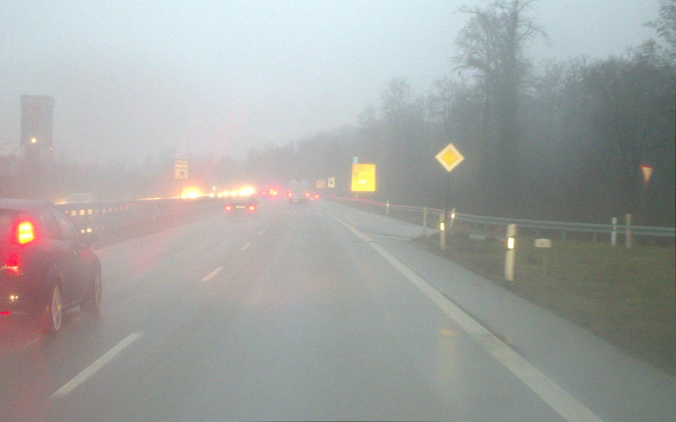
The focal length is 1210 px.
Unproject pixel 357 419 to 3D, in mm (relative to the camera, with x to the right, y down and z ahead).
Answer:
(146, 1441, 8215)

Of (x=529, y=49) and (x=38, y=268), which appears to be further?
(x=529, y=49)

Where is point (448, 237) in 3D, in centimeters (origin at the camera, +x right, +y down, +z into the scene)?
(311, 84, 3316)

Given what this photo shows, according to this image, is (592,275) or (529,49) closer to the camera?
(592,275)

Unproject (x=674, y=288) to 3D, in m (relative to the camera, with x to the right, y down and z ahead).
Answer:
(5.80, 1.40, 20.68)

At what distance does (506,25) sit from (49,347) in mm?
23646

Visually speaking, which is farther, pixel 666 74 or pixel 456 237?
pixel 456 237

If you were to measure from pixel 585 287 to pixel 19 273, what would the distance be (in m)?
11.8

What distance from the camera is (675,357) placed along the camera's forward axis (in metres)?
11.4

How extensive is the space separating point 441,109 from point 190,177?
36171mm

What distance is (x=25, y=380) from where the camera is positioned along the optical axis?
10530 mm

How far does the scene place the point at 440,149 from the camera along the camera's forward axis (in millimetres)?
33130

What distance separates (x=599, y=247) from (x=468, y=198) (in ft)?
12.2

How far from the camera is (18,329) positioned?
10711mm

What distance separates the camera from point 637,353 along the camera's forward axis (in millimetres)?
11837

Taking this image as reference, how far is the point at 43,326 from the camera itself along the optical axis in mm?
10836

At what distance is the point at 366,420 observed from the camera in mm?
8142

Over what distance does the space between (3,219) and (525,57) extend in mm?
23663

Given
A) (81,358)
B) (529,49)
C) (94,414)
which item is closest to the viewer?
(94,414)

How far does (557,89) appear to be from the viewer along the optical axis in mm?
32604

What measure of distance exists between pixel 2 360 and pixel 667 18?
6489 millimetres

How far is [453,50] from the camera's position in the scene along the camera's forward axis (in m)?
32.8

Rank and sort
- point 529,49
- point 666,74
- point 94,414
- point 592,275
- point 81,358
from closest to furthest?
point 94,414 → point 666,74 → point 81,358 → point 592,275 → point 529,49
